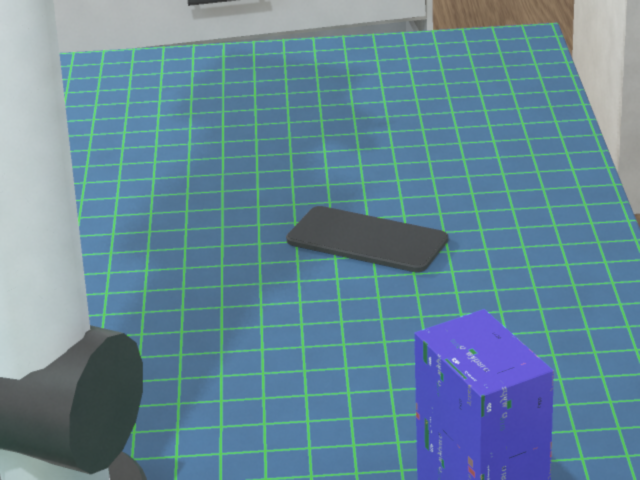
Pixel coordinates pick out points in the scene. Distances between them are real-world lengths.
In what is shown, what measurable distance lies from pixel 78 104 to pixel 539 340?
2.303 ft

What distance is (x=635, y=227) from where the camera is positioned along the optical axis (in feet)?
5.644

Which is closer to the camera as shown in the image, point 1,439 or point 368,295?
point 1,439

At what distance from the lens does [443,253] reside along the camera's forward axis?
169.5cm

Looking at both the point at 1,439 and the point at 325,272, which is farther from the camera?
the point at 325,272

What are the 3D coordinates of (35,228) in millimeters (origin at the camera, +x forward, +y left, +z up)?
(1194, 196, 8)

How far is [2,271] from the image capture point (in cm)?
120.6

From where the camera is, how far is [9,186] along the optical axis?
1173 mm

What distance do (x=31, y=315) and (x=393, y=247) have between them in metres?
0.546

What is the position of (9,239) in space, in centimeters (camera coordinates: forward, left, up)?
(119.3, 21.4, 0.0)

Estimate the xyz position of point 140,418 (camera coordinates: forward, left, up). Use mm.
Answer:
(1488, 154, -153)

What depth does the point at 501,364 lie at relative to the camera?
1235mm

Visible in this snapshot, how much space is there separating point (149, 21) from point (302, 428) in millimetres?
1228

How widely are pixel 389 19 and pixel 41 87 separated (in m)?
1.525

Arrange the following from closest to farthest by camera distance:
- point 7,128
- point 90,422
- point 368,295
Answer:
point 7,128, point 90,422, point 368,295

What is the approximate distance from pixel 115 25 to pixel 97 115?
1.991 feet

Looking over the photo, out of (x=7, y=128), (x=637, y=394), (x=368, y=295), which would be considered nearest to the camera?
(x=7, y=128)

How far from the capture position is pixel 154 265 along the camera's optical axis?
170.1cm

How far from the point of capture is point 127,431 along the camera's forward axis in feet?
4.320

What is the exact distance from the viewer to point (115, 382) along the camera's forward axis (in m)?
1.285

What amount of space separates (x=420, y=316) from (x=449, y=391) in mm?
356

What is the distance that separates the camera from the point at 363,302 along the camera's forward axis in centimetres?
162.7

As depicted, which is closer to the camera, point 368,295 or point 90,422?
point 90,422
